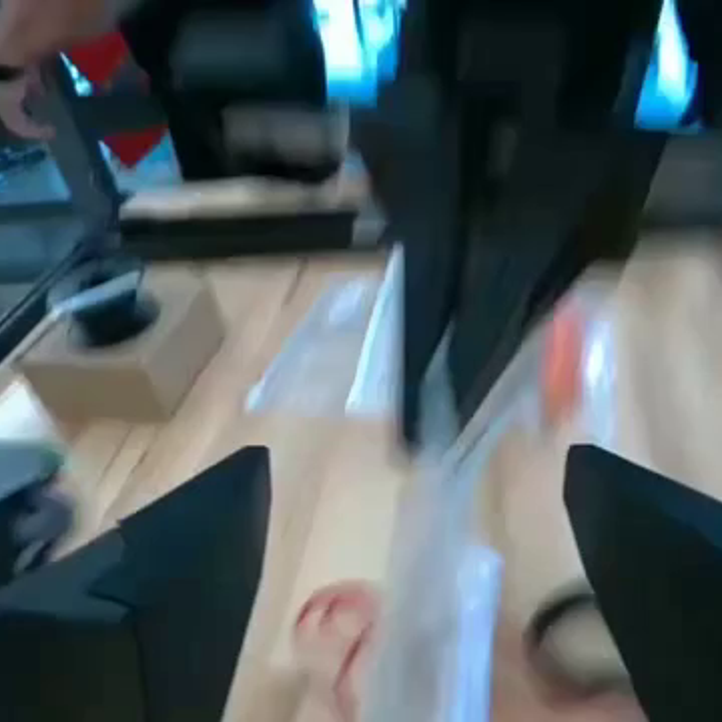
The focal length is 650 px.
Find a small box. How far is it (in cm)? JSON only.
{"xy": [123, 382], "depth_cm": 42.8}
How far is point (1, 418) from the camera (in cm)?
48.1
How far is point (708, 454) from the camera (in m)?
0.351
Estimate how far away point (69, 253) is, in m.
0.654
